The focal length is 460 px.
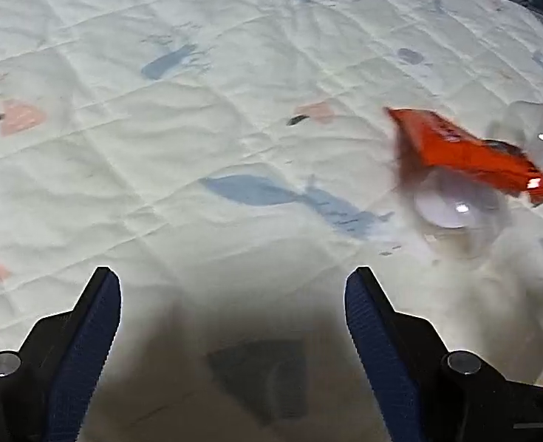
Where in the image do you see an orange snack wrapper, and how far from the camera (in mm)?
(467, 152), 209 mm

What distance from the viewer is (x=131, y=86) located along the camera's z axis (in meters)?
0.246

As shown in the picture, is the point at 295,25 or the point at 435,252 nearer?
the point at 435,252

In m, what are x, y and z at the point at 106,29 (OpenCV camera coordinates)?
(-0.107, -0.124, 0.265)

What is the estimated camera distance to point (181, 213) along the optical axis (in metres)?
0.214

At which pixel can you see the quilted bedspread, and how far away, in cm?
(83,72), 24.2 cm

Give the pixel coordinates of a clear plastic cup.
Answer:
[456, 219]

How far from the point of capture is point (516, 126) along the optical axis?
0.929 feet

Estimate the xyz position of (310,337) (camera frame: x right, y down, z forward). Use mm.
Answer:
(18, 52, 200)

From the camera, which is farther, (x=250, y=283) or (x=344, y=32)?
(x=344, y=32)

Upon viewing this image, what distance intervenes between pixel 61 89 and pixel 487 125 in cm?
30.5

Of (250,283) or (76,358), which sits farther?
(250,283)

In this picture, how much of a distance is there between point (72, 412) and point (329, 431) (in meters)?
0.132

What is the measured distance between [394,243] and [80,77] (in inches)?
7.92

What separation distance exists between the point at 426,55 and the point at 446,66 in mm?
20

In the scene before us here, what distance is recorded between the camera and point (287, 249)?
219 millimetres

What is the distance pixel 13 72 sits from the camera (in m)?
0.227

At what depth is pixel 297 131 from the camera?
0.260 meters

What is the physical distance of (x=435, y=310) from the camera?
22.5cm

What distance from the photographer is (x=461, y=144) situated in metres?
0.211
